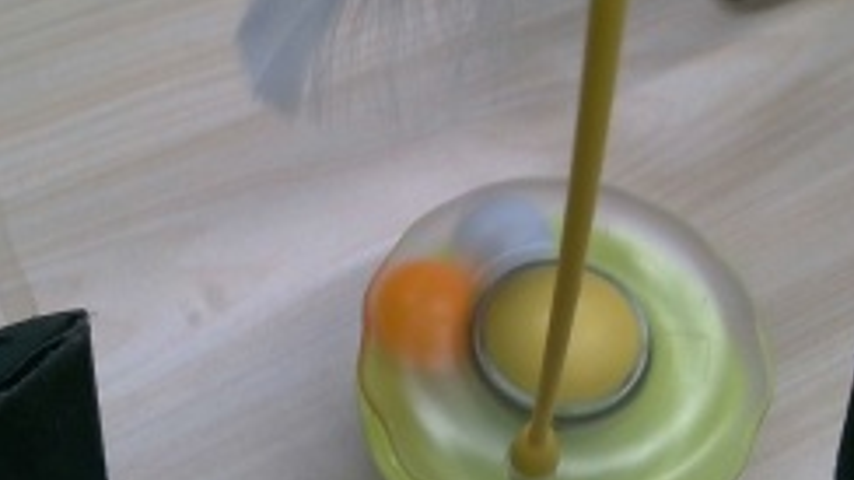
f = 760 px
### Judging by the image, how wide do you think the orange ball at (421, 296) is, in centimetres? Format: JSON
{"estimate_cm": 2.1}

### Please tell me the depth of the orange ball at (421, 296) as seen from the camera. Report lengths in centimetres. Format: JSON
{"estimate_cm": 16.2}

